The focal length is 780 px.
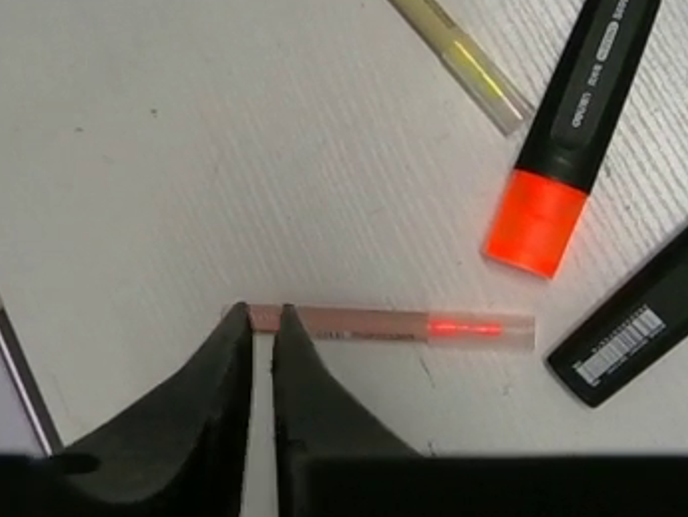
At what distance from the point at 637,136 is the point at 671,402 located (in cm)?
9.5

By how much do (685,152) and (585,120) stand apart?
39 mm

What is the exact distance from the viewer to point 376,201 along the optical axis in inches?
11.81

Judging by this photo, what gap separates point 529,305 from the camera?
0.290 metres

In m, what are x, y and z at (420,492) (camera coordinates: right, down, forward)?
(0.003, 0.010, 0.033)

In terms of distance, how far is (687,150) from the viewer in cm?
27.8

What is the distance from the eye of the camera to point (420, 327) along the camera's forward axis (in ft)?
0.955

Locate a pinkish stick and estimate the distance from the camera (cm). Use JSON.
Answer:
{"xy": [426, 327], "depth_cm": 29.1}

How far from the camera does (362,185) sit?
30.1 centimetres

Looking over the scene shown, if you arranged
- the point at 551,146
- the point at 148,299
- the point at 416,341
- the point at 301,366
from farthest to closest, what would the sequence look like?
the point at 148,299 → the point at 416,341 → the point at 551,146 → the point at 301,366

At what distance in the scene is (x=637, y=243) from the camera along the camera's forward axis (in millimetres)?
282

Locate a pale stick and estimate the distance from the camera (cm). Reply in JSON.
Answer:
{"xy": [420, 6], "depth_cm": 28.8}

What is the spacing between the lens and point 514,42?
11.34 inches

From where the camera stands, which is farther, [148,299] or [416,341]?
[148,299]

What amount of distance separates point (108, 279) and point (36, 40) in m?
0.109

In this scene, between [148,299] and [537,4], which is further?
[148,299]

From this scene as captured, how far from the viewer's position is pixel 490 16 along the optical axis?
28.9cm

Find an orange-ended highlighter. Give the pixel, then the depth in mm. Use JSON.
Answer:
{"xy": [571, 136], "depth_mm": 271}

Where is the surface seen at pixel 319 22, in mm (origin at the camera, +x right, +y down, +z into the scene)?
(-10, -92, 302)

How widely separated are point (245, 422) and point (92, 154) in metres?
0.255
